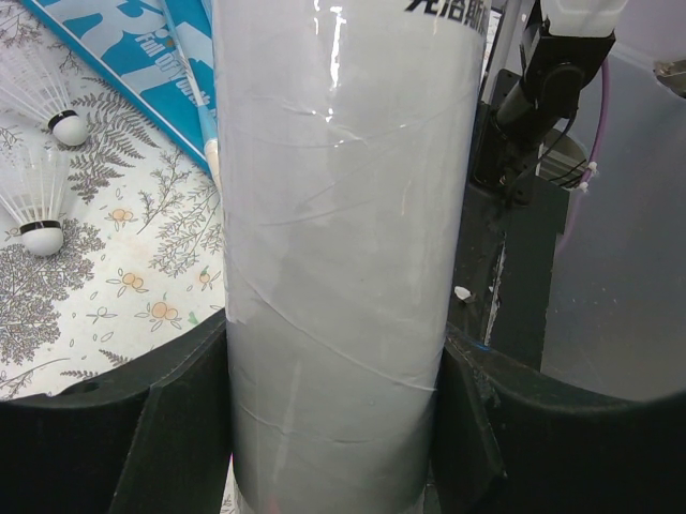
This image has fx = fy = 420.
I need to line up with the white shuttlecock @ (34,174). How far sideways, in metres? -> About 0.254 m left, I think.
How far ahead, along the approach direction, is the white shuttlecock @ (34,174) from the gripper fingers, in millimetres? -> Estimated 198 mm.
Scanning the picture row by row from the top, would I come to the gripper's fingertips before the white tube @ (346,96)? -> No.
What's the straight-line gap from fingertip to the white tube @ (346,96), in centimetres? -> Around 8.9 cm to the white tube @ (346,96).
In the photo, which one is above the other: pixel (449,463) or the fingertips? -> In the photo, the fingertips are above pixel (449,463).
